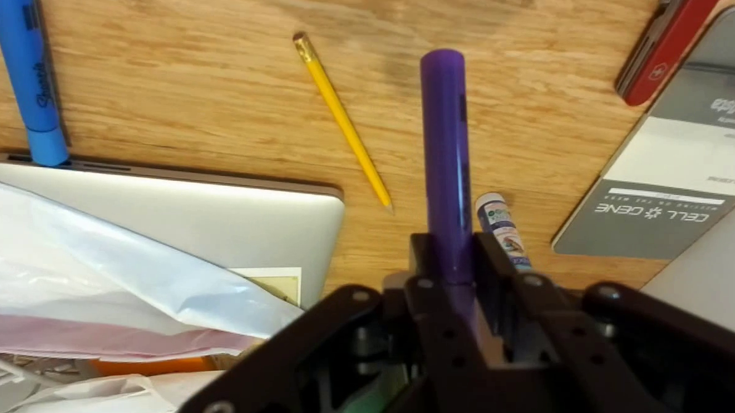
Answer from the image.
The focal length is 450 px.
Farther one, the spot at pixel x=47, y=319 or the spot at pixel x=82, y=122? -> I think the spot at pixel x=47, y=319.
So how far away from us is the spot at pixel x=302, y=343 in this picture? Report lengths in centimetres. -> About 10.0 centimetres.
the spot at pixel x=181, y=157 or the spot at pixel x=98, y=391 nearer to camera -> The spot at pixel x=181, y=157 is closer to the camera.
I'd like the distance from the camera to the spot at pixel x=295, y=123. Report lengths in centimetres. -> I'd estimate 27.9 centimetres.
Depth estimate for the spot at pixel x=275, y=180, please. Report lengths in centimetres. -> I'd estimate 31.1 centimetres.
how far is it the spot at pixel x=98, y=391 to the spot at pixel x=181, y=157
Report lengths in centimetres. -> The distance is about 23.6 centimetres.
